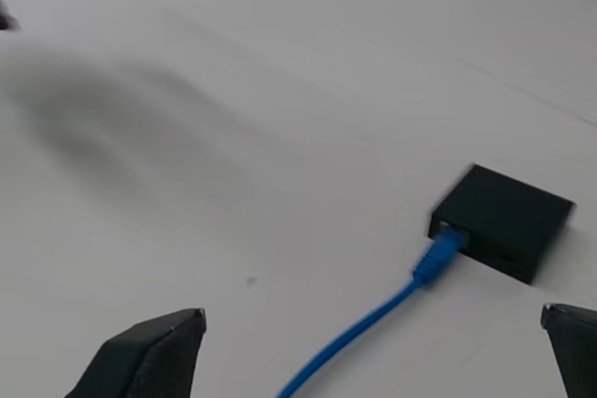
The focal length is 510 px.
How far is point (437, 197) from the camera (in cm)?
25.1
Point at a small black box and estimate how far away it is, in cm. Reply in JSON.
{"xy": [512, 220], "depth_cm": 21.6}
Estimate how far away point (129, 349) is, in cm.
7.4
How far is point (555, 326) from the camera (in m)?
0.099
